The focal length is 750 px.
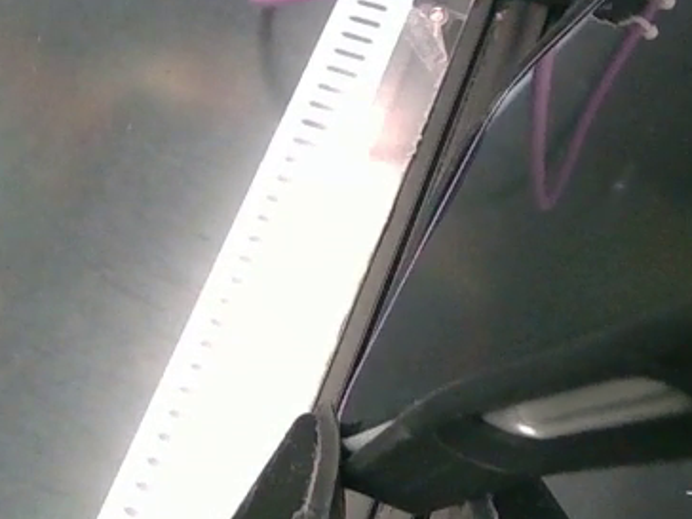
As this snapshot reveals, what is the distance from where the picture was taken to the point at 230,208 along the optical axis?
372 mm

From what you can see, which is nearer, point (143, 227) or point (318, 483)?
point (318, 483)

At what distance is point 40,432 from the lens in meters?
0.35

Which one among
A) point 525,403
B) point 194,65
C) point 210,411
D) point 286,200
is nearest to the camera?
point 525,403

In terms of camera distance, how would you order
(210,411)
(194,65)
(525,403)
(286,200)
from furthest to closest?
(194,65) > (286,200) > (210,411) > (525,403)

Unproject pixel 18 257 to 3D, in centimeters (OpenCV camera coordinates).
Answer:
(-16.2, -0.1, 37.4)

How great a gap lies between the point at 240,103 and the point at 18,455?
7.75 inches

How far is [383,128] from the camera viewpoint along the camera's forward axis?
37.7cm

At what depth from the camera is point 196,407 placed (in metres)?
0.35

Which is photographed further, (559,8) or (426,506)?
(559,8)

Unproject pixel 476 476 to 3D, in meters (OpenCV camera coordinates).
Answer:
(0.013, 0.021, 0.073)

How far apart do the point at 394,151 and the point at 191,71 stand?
0.390ft

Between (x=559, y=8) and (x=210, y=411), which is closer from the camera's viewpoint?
(x=210, y=411)

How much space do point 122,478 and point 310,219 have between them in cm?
14.4

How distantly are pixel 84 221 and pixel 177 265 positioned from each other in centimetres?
5.4

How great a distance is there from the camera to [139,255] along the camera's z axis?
0.37m

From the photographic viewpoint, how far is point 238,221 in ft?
1.21

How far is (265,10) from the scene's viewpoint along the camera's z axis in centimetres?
40.2

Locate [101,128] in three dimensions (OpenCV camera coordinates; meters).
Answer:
(-0.128, -0.069, 0.390)

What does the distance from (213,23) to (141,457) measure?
8.87 inches

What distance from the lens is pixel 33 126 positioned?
39.3 centimetres

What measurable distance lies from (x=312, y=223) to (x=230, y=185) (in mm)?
47

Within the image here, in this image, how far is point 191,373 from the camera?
352mm
